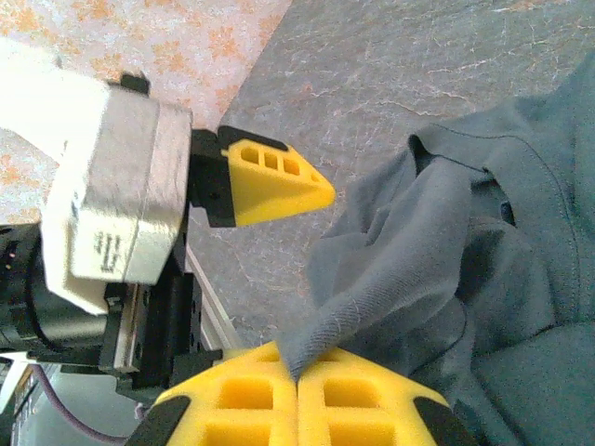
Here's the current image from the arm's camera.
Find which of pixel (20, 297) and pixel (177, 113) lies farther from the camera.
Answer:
Pixel (20, 297)
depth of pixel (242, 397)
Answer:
7.3 centimeters
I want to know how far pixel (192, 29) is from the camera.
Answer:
58.6 centimeters
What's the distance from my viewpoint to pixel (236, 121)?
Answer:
55.5 centimeters
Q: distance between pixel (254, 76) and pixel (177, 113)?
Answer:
50.0 centimeters
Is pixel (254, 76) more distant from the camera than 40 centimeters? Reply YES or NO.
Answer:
YES
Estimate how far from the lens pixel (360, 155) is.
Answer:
35.3 centimeters
